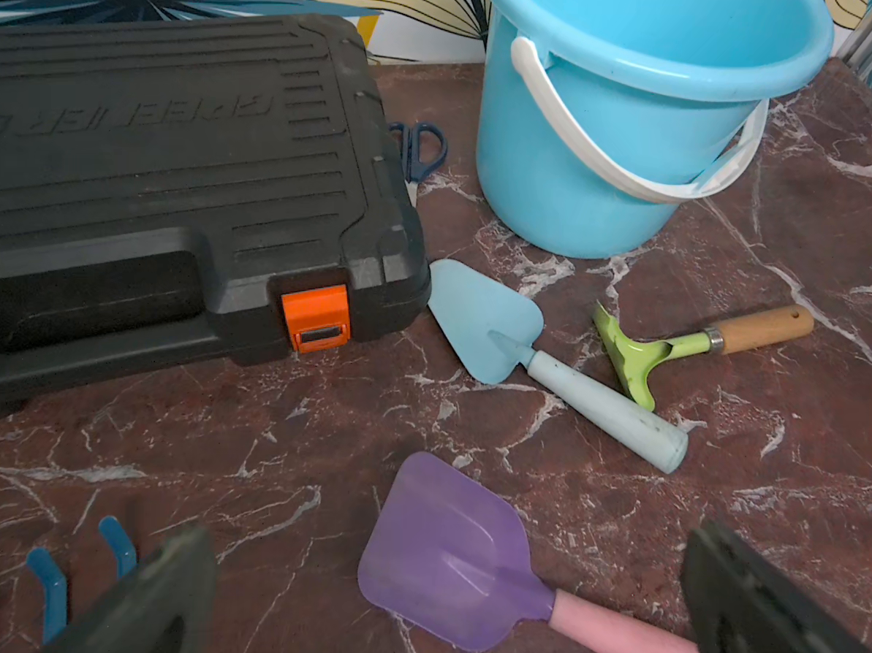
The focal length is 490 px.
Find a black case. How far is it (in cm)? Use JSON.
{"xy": [42, 209], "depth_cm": 27.7}
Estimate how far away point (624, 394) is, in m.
0.342
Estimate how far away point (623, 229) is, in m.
0.363
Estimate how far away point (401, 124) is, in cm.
46.1
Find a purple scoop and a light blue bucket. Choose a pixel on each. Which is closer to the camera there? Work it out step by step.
Purple scoop: at (446, 568), depth: about 26.4 cm
Light blue bucket: at (656, 23), depth: about 40.0 cm
Compare the depths: 26.4 < 40.0
Answer: purple scoop
